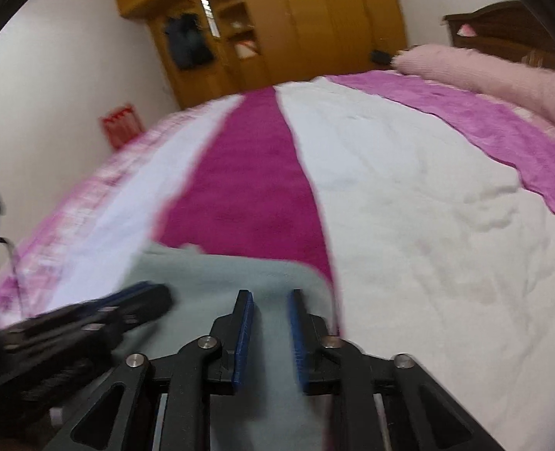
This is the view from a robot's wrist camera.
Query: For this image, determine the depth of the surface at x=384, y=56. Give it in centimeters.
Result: 182.1
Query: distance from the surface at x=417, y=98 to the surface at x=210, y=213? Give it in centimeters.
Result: 54.9
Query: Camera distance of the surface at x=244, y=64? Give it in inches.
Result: 87.0
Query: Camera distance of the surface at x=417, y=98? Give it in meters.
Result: 0.443
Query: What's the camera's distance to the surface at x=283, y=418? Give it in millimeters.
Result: 85
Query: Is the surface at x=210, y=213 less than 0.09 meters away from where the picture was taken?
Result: no
